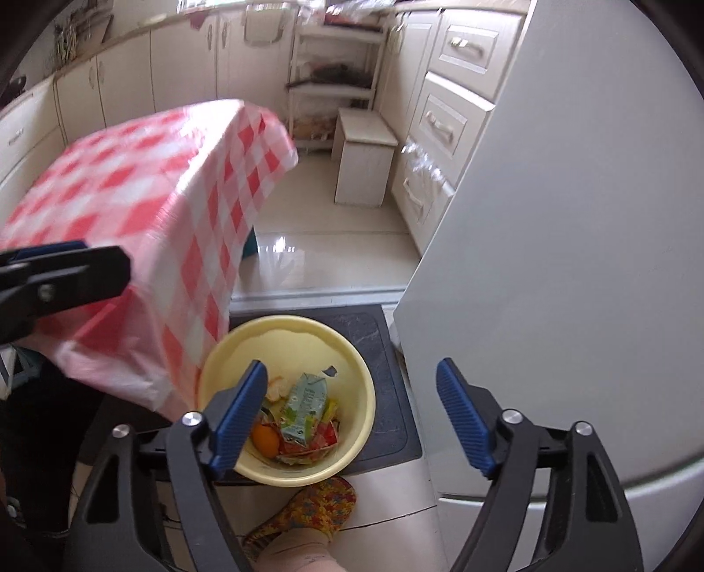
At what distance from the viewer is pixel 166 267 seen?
186 mm

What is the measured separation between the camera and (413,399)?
577 millimetres

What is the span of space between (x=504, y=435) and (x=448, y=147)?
2.103 feet

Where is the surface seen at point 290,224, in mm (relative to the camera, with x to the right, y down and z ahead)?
(-204, -228, 851)

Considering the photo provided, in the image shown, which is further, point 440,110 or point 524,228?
point 440,110

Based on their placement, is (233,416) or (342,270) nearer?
(233,416)

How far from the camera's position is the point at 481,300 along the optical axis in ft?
0.996

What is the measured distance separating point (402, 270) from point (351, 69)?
3.163 ft

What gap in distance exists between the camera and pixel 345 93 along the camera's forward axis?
0.937m

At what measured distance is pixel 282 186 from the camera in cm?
96.9

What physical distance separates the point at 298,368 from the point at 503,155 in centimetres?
44.6

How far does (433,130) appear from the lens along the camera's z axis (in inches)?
23.18

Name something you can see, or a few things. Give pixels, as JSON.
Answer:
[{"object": "yellow basin", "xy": [357, 423]}]

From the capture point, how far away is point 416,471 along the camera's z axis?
0.479 meters

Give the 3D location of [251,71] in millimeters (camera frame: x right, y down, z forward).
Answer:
(-486, -1073, 901)

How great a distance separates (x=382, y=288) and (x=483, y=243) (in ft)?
1.558

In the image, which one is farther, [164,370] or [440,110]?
[440,110]

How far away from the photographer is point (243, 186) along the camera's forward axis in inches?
18.30
